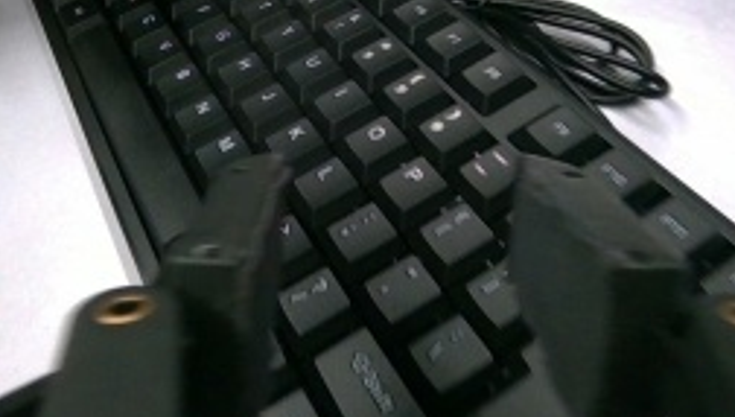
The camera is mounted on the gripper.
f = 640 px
Find the distance between the keys at <301, 24> and the camera.
A: 31.9 centimetres B: 46.4 centimetres C: 21.9 centimetres
C
is pixel <27, 51> more distant from the lens than pixel <570, 68>
A: Yes B: No
A
From where the camera is, is pixel <18, 21> the more distant one compared to pixel <438, 16>?
A: Yes B: No
A
In this picture, how far from the camera is pixel <707, 103>?
A: 13.9 centimetres B: 20.1 centimetres
B
From where this photo was taken, how far away is pixel <42, 193>?
A: 40.4 centimetres B: 11.0 centimetres C: 77.3 centimetres D: 21.1 centimetres
D
Along the viewing direction, how far away is pixel <672, 392>?
A: 74.5 centimetres B: 16.0 centimetres C: 7.4 centimetres D: 34.5 centimetres
C
